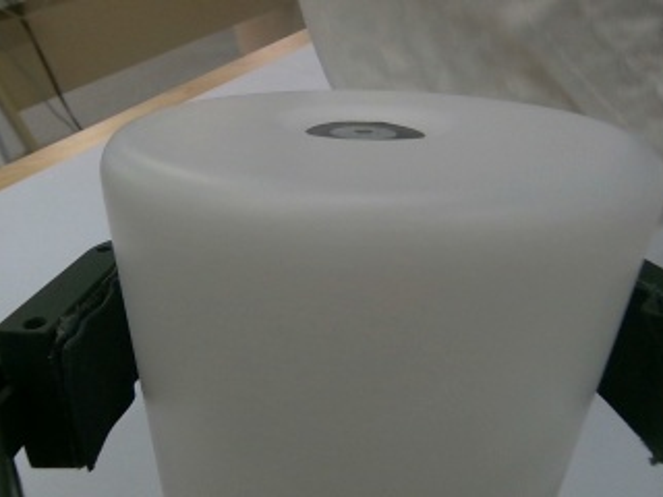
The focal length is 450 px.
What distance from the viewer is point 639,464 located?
15.0 cm

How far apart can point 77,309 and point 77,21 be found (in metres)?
1.55

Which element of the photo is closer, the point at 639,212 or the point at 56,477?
the point at 639,212

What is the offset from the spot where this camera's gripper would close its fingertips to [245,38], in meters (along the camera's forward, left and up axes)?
(2.110, 0.436, 1.061)

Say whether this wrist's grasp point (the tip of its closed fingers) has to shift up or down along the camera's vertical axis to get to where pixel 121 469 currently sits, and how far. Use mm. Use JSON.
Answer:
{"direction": "down", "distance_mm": 76}

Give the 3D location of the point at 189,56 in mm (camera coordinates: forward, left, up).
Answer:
(2082, 673, 906)

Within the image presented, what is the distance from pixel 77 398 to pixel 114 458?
0.12 m

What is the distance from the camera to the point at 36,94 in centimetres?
129.7

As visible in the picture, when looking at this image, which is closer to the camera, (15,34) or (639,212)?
(639,212)

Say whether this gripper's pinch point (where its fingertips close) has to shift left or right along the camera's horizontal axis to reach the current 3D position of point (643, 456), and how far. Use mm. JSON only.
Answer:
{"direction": "right", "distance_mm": 99}

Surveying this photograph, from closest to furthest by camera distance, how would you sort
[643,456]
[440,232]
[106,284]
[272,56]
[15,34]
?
[440,232], [106,284], [643,456], [272,56], [15,34]

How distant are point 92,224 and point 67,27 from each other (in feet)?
4.35

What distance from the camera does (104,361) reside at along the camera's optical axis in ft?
0.25

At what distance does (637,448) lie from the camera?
154 millimetres

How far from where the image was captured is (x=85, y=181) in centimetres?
31.3

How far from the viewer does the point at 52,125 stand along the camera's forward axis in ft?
4.58

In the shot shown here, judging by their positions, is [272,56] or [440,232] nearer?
[440,232]

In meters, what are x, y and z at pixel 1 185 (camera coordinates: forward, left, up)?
(0.347, 0.268, 0.051)

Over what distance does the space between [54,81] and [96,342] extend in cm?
155.5

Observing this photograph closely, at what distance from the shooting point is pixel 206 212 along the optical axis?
44mm

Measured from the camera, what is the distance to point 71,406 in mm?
69

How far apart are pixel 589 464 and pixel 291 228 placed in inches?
6.21

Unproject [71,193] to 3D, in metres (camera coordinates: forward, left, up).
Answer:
(0.303, 0.182, 0.038)

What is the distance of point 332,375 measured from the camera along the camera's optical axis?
4.9 centimetres

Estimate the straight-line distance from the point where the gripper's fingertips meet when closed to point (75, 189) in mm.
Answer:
269

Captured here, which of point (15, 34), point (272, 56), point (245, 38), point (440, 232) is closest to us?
point (440, 232)

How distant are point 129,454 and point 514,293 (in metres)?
0.17
